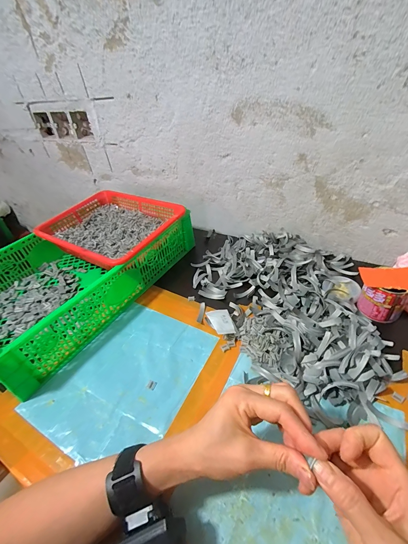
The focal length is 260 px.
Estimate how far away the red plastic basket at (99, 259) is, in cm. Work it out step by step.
Endpoints: (33, 232), (185, 208)
Physical size ≈ 36.6 cm
Size in the image = √((185 - 33)² + (232 - 208)²) = 154 px
Depth = focal length × physical size / size in the image = 260 × 36.6 / 154 = 61.8 cm
